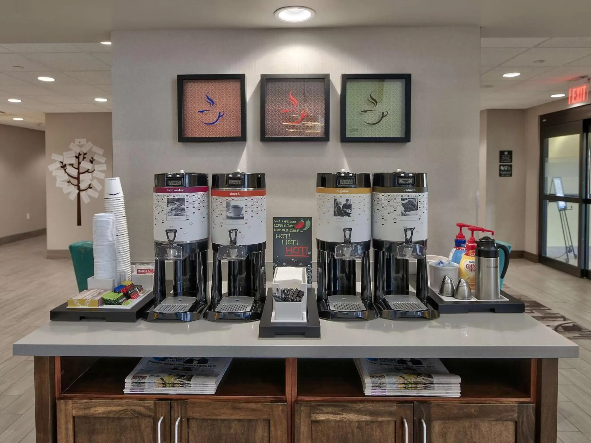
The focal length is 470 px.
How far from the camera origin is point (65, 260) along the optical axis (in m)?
8.06

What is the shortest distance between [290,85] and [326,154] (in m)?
0.41

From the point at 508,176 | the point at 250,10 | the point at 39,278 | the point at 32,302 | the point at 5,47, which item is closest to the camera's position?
the point at 250,10

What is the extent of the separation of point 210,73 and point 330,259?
1244mm

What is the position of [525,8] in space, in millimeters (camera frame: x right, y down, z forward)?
(1067, -989, 2198)

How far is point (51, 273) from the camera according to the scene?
702 centimetres

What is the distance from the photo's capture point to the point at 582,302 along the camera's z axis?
529 centimetres

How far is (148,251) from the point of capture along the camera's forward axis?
260cm

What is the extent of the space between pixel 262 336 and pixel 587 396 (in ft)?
8.64

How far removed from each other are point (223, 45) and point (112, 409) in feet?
5.98

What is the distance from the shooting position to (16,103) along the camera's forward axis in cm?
701

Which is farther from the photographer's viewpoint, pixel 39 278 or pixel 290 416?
pixel 39 278

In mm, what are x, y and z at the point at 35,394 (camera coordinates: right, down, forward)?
(-828, 551, 1501)

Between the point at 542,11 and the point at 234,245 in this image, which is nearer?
the point at 234,245

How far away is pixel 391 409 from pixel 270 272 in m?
1.22

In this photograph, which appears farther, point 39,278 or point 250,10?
point 39,278

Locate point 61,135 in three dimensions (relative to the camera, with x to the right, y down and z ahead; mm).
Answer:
(-4099, -1505, 8249)

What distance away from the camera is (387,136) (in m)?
2.49

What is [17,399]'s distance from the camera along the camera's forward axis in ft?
9.95

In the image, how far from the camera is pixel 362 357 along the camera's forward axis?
1510mm

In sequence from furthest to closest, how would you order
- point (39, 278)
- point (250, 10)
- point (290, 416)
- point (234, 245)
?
point (39, 278) → point (250, 10) → point (234, 245) → point (290, 416)

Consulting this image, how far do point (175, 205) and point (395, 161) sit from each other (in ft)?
4.05

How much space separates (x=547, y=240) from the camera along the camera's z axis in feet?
24.7
